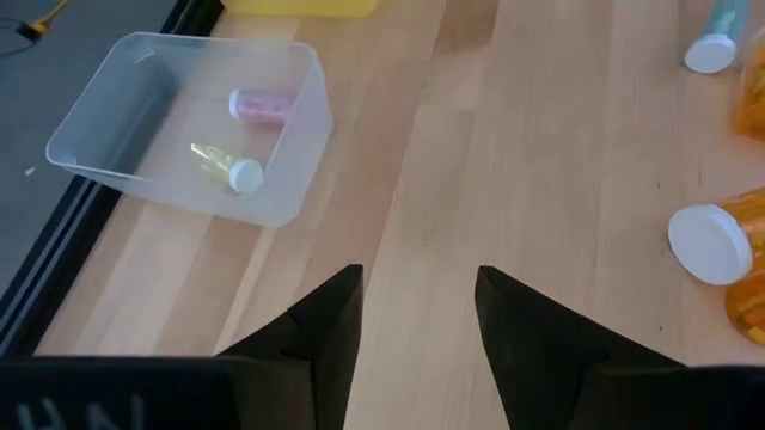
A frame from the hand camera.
Question: To get to the white cap at (708, 238), must the pink vial move right or left in the picture?
Answer: Right

Question: The white cap at (708, 238) stays put; to reach it, must the pink vial move farther from the camera or closer to it?
Answer: Closer

Question: To drag the pink vial across to the white cap at (708, 238), does it go up or down in the image?
Answer: Down

